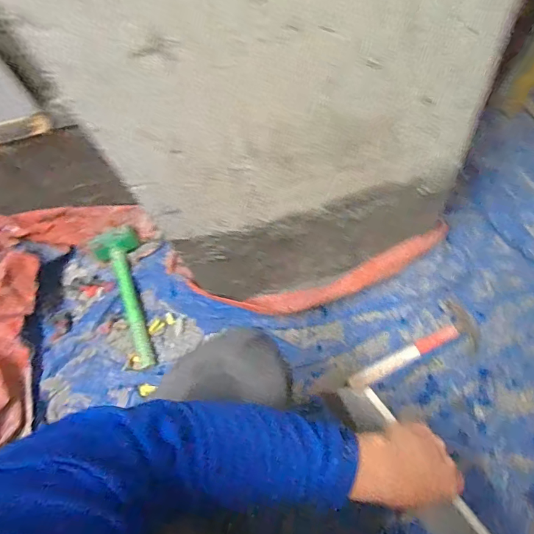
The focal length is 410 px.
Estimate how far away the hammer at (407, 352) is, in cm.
83.8
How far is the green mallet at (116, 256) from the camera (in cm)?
91.8
